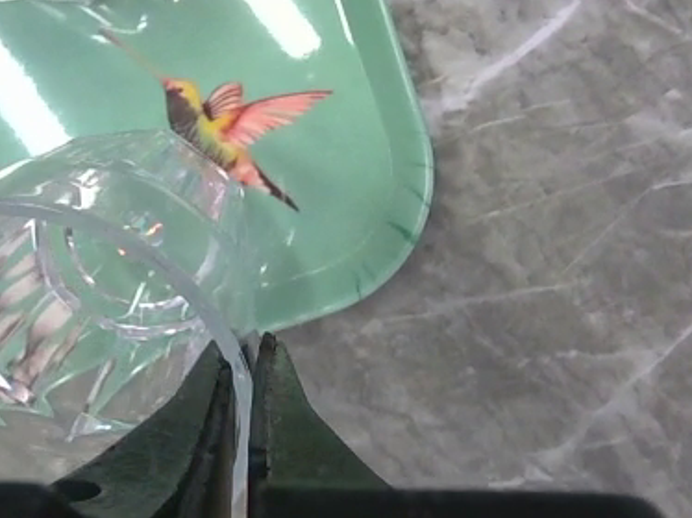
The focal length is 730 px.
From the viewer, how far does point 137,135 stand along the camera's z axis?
0.234 metres

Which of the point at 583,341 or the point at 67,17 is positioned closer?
the point at 67,17

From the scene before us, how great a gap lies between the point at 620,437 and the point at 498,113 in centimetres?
12.1

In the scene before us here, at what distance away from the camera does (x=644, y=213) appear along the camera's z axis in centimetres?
24.7

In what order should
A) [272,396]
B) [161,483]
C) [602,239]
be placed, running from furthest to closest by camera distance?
[602,239] → [272,396] → [161,483]

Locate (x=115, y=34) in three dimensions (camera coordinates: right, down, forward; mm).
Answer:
(-74, -72, 228)

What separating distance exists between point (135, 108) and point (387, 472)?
0.508 ft

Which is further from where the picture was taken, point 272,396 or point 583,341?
point 583,341

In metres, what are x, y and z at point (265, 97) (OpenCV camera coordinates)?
(-0.026, -0.052, 0.233)

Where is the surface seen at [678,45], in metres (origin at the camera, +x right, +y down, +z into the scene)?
(0.102, -0.066, 0.236)

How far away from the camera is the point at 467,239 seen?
0.248 metres

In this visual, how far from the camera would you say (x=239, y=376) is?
118 mm

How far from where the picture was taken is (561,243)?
0.815ft

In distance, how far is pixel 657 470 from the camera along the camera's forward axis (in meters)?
0.265

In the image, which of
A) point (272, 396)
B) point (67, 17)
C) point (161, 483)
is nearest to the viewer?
point (161, 483)

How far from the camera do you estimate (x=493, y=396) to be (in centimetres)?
25.9

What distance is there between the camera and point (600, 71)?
237 millimetres

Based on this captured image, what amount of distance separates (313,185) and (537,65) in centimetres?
8.0

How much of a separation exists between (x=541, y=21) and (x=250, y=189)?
0.346 ft

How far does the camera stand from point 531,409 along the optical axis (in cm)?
26.0

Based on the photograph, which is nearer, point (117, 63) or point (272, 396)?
point (272, 396)

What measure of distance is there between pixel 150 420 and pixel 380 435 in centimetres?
17.6

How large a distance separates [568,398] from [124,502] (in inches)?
8.53
